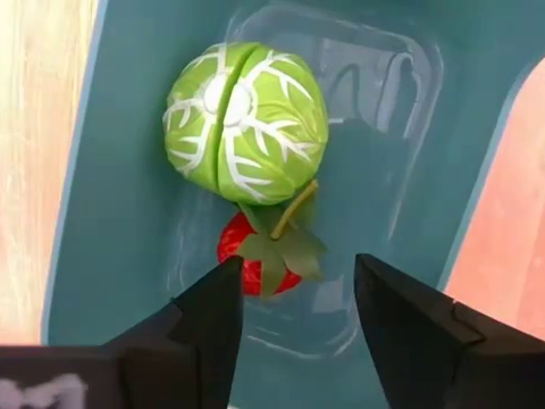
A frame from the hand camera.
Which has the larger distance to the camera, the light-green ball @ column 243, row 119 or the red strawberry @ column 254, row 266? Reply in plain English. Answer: Between the red strawberry @ column 254, row 266 and the light-green ball @ column 243, row 119, the one that lies farther from the camera is the red strawberry.
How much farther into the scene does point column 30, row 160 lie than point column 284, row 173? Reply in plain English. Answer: The camera's distance to point column 30, row 160 is greater than its distance to point column 284, row 173 by 0.054m.
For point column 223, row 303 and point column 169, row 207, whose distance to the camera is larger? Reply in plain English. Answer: Depth comparison of point column 223, row 303 and point column 169, row 207: the farther is point column 169, row 207.
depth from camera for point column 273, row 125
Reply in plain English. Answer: Point column 273, row 125 sits 0.099m from the camera.
